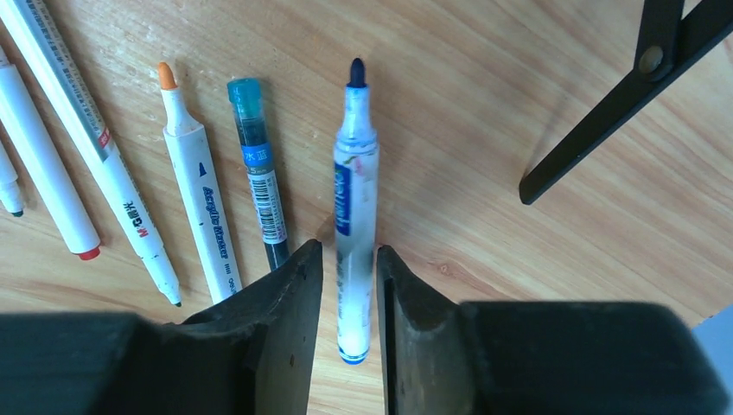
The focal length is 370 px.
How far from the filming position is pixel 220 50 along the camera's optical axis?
0.367 feet

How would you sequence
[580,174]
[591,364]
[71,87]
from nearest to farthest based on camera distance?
[591,364] → [71,87] → [580,174]

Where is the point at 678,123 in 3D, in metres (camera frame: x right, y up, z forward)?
(0.114, 0.030, 0.133)

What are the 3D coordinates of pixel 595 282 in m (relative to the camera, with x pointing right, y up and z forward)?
(0.112, -0.037, 0.176)

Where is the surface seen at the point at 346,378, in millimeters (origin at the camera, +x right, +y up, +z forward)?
(-9, -98, 209)

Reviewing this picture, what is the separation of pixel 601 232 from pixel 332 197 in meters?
0.117

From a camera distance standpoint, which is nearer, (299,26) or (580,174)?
(299,26)

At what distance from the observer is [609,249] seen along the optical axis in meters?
0.165

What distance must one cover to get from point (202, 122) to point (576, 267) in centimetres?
16.9

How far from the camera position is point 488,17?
0.111m

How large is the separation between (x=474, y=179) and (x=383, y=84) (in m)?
0.051

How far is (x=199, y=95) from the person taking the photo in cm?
11.9

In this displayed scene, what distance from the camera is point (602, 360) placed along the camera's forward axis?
31 mm

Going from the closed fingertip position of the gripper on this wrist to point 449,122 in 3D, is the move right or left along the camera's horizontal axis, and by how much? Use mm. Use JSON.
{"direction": "right", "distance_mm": 36}

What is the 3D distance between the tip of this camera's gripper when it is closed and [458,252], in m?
0.049

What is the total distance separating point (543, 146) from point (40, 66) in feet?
0.526

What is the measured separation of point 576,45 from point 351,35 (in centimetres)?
7.1

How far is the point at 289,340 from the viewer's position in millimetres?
85

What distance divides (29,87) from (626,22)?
0.606 feet

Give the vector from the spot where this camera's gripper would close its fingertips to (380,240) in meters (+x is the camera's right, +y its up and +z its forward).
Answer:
(0.013, 0.003, 0.006)

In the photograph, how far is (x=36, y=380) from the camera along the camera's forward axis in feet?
0.098

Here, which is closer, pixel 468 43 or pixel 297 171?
pixel 468 43

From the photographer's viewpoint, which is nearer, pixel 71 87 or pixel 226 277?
pixel 71 87

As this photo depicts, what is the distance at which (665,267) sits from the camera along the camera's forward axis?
174 mm

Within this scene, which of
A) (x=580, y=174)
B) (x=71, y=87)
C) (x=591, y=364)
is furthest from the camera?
(x=580, y=174)

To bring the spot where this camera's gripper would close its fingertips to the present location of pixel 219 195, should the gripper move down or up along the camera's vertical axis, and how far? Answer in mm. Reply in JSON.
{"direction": "up", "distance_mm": 22}

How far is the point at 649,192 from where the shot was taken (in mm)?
149
